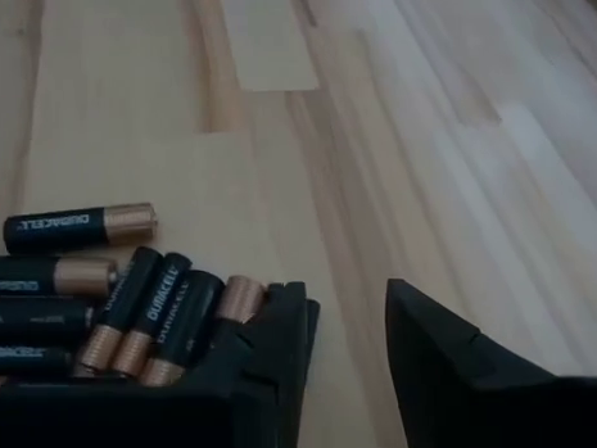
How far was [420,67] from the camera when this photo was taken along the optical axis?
0.794 feet

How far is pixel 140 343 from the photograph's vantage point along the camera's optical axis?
0.131 meters

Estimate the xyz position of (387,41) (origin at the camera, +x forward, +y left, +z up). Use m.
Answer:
(0.250, -0.053, 0.109)

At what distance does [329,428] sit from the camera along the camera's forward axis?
134 millimetres

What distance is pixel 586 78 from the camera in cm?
26.3

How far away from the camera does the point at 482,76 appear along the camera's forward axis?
0.810 feet

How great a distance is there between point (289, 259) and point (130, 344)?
64mm

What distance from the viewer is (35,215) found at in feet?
0.482

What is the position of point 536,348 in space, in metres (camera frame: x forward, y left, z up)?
(0.160, -0.092, -0.048)

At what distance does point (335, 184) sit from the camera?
187mm

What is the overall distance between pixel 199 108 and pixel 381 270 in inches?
4.45

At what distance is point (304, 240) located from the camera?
0.169 m

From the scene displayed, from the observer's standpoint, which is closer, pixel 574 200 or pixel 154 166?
pixel 154 166

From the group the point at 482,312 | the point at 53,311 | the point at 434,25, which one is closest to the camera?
the point at 53,311

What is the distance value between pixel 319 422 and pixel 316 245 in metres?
0.065

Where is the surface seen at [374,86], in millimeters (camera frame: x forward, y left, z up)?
(226, -41, 74)

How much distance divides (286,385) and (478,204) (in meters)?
0.154

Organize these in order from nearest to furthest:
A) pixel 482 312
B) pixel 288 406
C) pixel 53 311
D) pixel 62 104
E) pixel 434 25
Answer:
1. pixel 288 406
2. pixel 53 311
3. pixel 482 312
4. pixel 62 104
5. pixel 434 25

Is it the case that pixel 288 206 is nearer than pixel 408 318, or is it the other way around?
pixel 408 318

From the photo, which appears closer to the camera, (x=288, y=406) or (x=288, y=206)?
(x=288, y=406)

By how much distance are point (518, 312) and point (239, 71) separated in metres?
0.172

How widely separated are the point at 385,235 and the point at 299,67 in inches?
4.24

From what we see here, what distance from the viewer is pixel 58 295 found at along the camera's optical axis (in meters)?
0.135
